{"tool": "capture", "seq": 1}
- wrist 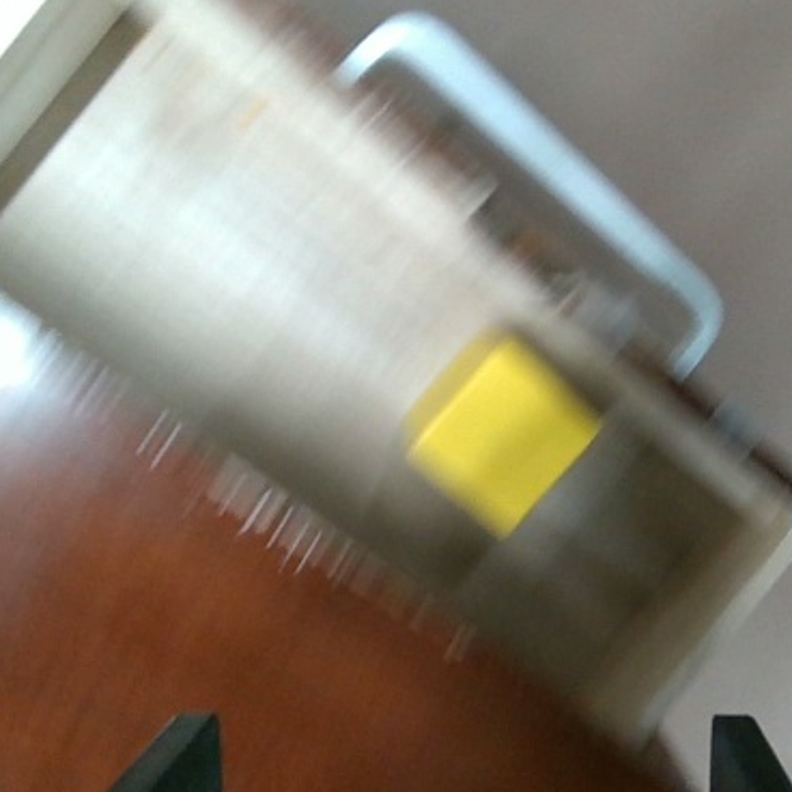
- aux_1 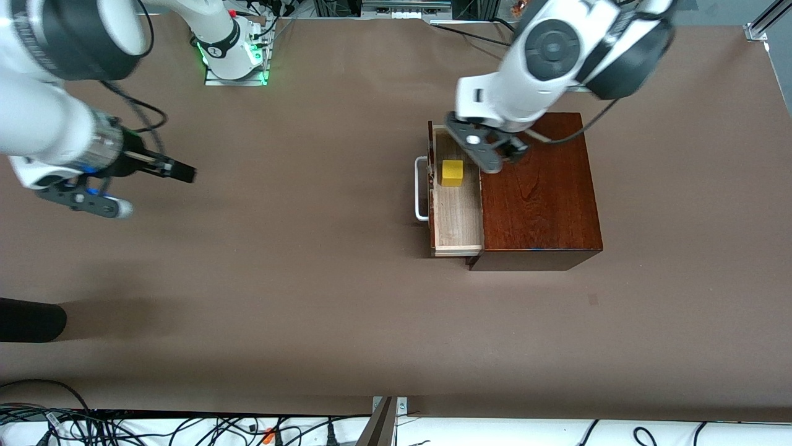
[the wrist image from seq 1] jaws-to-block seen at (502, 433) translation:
0.4 cm to the right, 4.5 cm up, 14.8 cm forward
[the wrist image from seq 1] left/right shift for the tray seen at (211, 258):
10.3 cm to the left
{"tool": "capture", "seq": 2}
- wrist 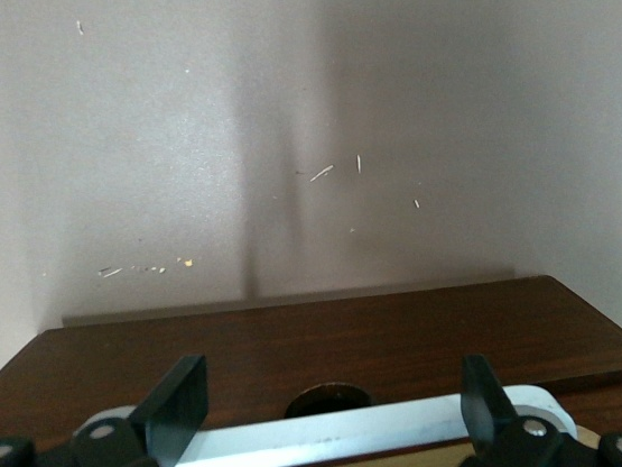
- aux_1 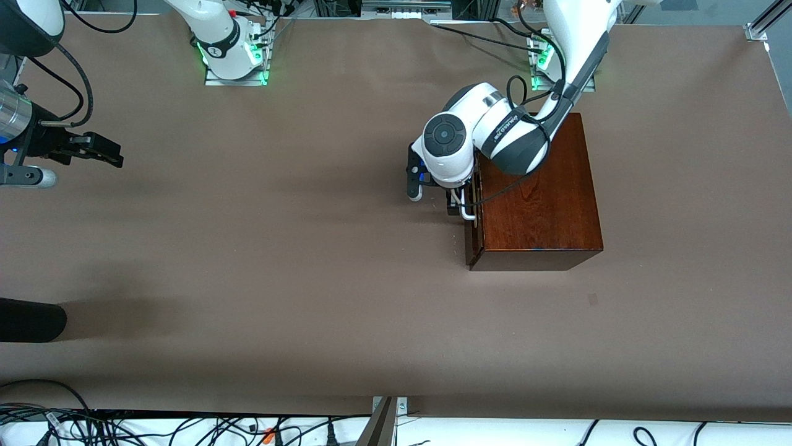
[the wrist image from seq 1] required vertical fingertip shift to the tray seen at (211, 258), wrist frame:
10.9 cm up
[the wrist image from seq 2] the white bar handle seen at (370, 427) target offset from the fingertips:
1.3 cm to the right, 0.6 cm down, 2.9 cm back
